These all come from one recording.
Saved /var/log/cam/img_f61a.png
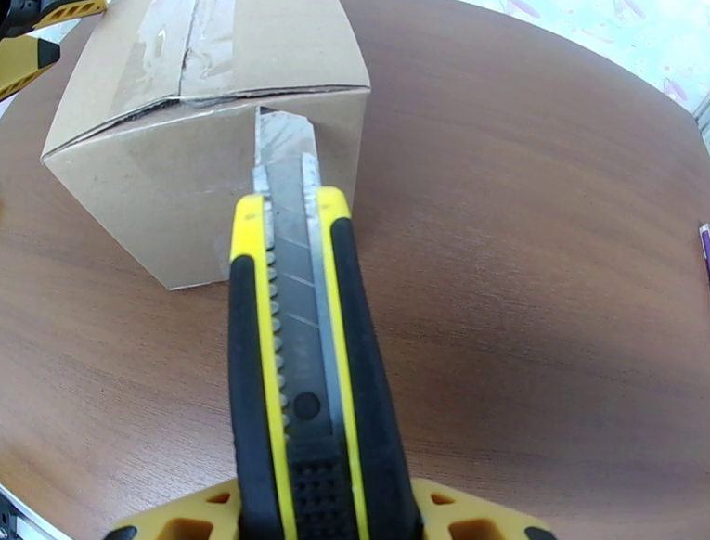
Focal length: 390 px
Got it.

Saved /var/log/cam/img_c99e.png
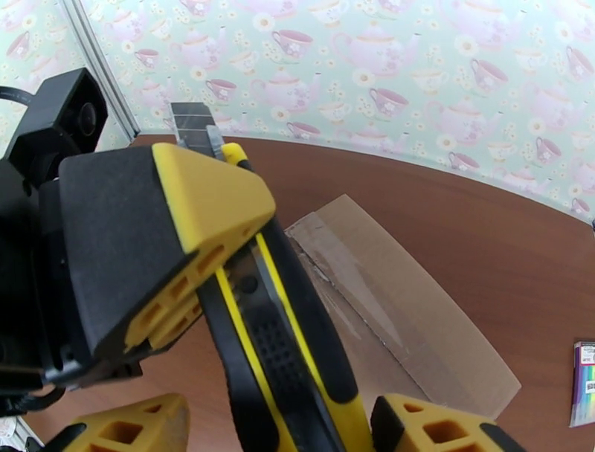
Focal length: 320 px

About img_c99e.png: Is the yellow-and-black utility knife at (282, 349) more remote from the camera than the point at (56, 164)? Nope.
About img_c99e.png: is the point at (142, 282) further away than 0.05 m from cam Yep.
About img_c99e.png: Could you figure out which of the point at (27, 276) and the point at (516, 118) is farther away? The point at (516, 118).
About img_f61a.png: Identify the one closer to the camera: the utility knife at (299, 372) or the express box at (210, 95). The utility knife.
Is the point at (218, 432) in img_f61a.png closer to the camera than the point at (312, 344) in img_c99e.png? Nope.
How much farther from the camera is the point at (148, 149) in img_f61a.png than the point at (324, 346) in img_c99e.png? 0.041 m.
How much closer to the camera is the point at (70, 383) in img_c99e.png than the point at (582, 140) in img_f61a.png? 0.270 m.
